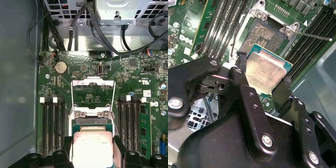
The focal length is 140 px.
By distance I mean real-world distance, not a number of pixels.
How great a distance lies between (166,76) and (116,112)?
106mm

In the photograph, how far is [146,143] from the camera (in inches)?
8.00

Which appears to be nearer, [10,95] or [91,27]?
[10,95]

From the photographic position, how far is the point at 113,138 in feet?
0.48

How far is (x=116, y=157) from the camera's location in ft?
0.42

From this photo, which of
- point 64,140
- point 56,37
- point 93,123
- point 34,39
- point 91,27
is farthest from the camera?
point 56,37

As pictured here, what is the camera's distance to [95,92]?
0.23 m

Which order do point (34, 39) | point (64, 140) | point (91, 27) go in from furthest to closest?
point (34, 39), point (91, 27), point (64, 140)

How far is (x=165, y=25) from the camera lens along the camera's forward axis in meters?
0.26

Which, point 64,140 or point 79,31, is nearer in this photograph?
point 64,140

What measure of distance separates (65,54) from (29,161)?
17.9cm

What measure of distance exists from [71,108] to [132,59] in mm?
133

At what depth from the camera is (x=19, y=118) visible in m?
0.17

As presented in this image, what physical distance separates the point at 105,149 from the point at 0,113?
11.3 cm

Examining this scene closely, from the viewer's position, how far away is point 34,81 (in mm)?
229

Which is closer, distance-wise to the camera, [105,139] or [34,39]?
[105,139]

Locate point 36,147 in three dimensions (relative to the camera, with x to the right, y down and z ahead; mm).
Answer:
(-78, 105, 227)

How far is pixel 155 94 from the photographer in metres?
0.23

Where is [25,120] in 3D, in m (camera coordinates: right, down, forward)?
(-0.081, 0.051, 0.193)

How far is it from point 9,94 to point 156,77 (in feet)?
0.73

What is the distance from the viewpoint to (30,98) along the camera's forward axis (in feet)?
0.70

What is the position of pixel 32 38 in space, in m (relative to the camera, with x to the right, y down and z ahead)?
(-0.081, -0.071, 0.219)

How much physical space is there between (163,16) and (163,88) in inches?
5.13
